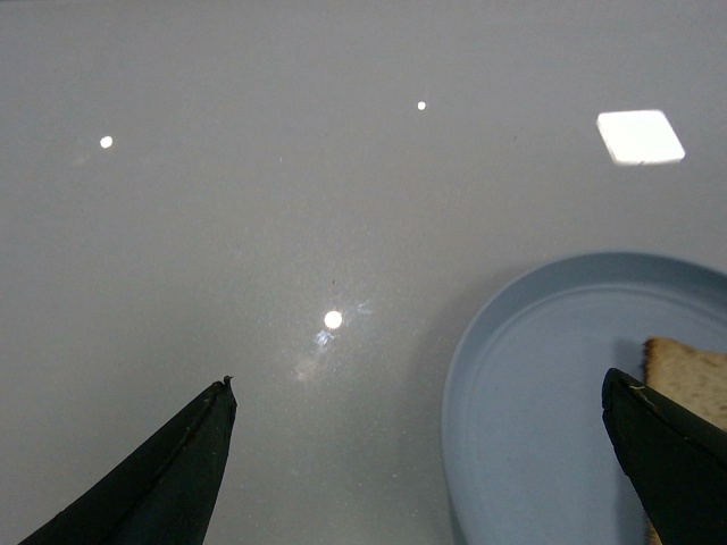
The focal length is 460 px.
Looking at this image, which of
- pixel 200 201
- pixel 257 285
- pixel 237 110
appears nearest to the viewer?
pixel 257 285

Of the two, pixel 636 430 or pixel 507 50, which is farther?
pixel 507 50

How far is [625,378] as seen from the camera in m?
0.094

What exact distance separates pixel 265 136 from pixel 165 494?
1.009 feet

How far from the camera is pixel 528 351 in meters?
0.236

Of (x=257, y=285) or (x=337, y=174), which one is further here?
(x=337, y=174)

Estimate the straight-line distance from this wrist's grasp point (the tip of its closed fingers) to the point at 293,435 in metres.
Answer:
0.139

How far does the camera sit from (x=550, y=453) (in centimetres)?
20.8

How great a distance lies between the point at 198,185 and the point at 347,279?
0.135 m

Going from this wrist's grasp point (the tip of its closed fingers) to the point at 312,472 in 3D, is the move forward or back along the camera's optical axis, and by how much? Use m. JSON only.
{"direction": "forward", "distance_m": 0.111}

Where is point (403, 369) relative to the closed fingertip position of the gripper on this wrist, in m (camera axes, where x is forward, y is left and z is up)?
(0.133, -0.012, -0.025)

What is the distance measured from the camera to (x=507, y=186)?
0.301 m

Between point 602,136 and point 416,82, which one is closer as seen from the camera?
point 602,136

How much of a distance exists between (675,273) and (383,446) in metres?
0.176

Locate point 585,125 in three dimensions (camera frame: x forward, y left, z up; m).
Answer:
(0.330, -0.162, 0.113)

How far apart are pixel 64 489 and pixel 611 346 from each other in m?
0.282

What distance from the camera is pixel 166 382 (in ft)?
0.792

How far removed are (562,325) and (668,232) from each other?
3.98 inches

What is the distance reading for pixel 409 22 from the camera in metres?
0.416

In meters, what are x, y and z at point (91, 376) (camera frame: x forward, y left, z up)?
(0.246, 0.149, -0.053)

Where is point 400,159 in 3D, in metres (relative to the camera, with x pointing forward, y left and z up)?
(0.320, -0.025, 0.085)

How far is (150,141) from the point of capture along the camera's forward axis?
0.346m

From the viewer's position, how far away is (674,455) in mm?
79

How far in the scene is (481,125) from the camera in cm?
33.5

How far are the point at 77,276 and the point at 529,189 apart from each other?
11.63 inches

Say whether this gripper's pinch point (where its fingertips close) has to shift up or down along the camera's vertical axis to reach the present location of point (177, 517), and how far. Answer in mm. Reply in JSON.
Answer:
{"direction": "down", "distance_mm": 19}

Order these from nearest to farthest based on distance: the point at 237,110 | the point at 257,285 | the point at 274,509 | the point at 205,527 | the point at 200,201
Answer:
the point at 205,527 → the point at 274,509 → the point at 257,285 → the point at 200,201 → the point at 237,110
